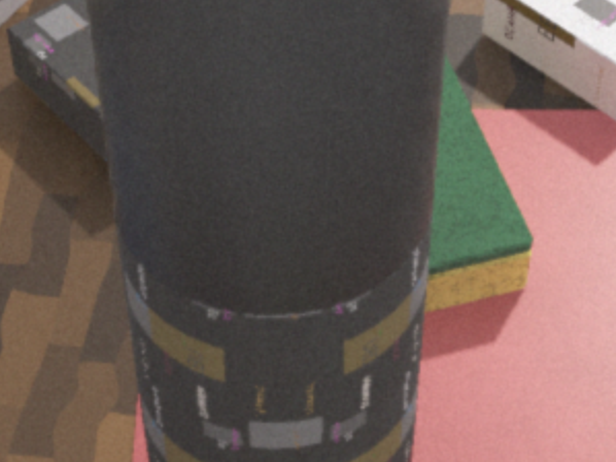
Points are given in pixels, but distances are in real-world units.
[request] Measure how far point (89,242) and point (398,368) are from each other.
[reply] 20.3 centimeters
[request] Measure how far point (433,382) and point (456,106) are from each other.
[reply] 11.4 centimeters
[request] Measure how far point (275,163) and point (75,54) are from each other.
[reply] 30.3 centimeters
